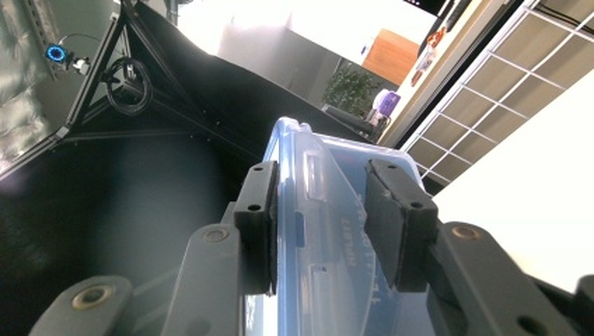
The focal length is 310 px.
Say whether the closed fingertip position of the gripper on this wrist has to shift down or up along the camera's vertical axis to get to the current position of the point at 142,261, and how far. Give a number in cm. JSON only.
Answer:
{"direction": "down", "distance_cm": 36.7}

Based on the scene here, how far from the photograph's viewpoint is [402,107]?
1.459m

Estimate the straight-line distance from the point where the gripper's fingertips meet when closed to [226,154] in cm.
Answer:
148.3

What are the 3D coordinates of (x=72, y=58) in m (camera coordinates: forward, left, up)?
(1.377, 1.022, 0.499)

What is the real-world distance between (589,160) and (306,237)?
0.498ft

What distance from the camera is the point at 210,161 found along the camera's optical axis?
1.507 metres

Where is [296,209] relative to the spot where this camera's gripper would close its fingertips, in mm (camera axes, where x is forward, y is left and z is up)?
(-20, 9, -6)

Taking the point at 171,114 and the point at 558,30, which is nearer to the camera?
the point at 558,30

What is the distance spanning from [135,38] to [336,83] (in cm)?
277.8

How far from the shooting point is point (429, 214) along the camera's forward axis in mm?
74

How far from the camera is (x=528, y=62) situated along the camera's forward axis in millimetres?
1115

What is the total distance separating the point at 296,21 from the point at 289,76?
78.4 centimetres

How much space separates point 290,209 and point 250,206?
18 mm

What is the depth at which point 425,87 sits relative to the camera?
124.8 cm

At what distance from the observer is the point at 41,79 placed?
2645 mm

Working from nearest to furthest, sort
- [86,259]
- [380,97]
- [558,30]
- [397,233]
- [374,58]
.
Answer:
[397,233], [558,30], [86,259], [380,97], [374,58]

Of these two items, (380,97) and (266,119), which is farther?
(380,97)

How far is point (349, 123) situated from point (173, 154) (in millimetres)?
1064

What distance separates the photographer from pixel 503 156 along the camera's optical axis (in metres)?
0.205

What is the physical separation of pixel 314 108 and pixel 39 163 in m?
1.165

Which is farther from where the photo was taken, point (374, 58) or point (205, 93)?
point (374, 58)

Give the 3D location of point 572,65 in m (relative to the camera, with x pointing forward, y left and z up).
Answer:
(1.074, -0.978, 0.364)

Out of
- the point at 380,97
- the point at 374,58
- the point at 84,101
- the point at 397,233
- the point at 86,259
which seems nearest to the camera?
the point at 397,233

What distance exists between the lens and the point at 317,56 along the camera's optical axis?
3.937 meters

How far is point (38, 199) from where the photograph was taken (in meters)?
1.198

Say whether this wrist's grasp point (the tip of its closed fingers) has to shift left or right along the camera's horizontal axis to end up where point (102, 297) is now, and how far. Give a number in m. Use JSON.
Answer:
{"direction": "left", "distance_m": 0.043}

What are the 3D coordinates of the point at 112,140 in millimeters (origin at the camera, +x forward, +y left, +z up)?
(1399, 848, 124)
